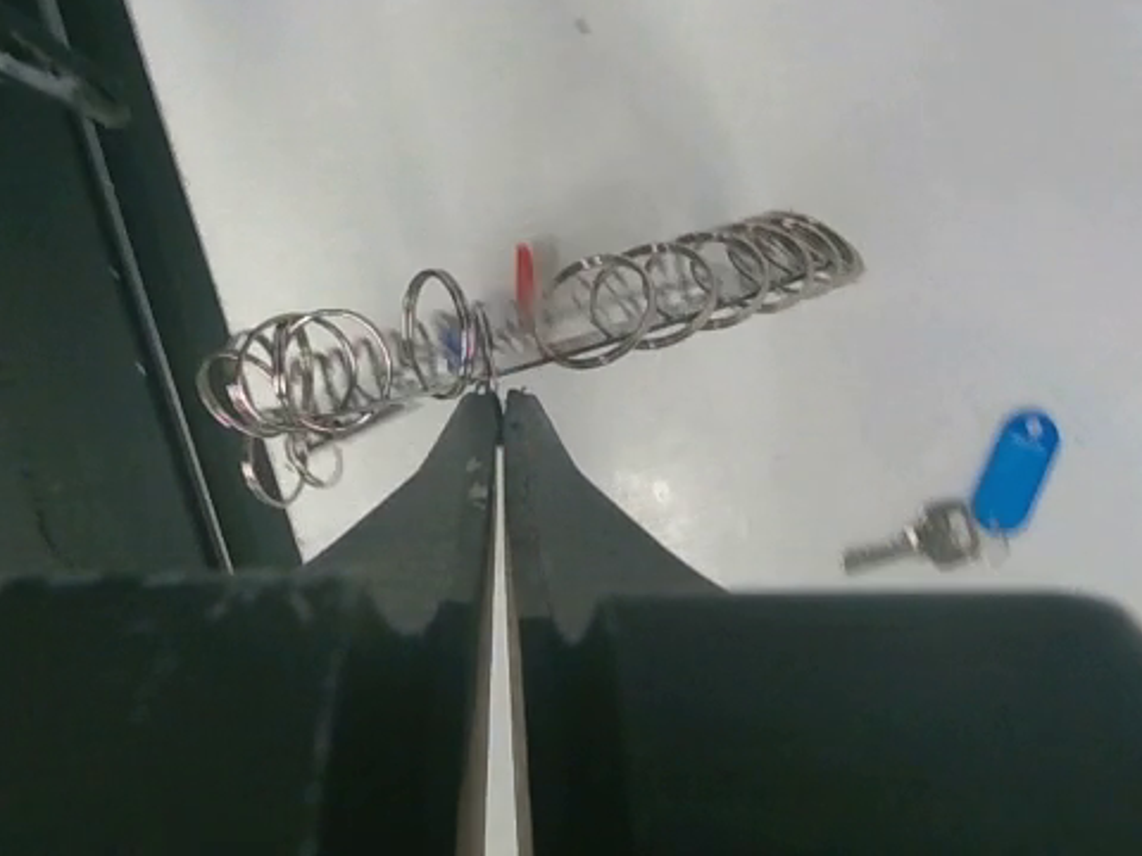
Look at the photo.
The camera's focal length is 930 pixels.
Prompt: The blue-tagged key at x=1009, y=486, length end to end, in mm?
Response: 49 mm

